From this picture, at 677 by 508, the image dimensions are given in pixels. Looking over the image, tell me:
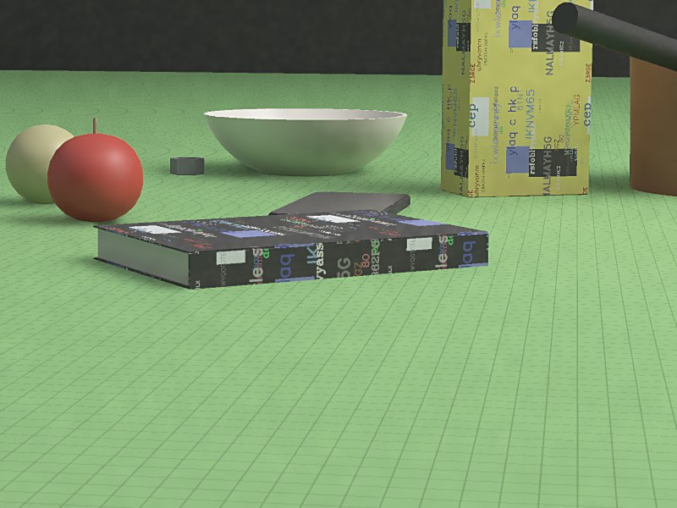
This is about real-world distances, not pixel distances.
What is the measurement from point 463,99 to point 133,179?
11.99 inches

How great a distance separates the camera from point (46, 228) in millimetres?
1100

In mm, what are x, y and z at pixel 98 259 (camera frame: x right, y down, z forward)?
(-132, 3, 955)

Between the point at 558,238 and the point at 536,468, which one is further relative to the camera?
the point at 558,238

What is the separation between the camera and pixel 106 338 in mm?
725

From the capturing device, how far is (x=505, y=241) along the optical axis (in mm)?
1050

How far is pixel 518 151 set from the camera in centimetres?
131.2

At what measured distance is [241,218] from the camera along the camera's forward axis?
3.265 ft

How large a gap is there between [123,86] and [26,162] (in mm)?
2138

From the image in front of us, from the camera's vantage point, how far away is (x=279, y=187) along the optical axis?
1374mm

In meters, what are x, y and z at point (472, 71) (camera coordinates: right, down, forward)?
(0.100, -0.136, 1.293)

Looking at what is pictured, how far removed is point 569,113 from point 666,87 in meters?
0.077

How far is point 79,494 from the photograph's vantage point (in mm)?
488

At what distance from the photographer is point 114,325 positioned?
0.755 meters

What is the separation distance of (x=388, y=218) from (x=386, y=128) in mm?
464

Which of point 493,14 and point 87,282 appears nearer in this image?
point 87,282

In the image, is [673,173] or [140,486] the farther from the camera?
[673,173]
